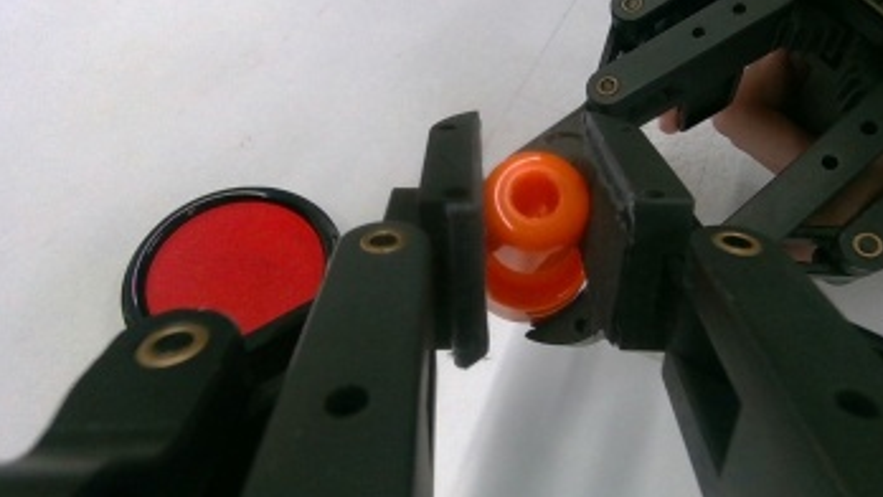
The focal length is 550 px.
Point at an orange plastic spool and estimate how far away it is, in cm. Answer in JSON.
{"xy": [534, 186], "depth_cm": 10.3}
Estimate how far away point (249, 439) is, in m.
0.06
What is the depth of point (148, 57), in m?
0.24
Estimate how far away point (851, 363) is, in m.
0.06
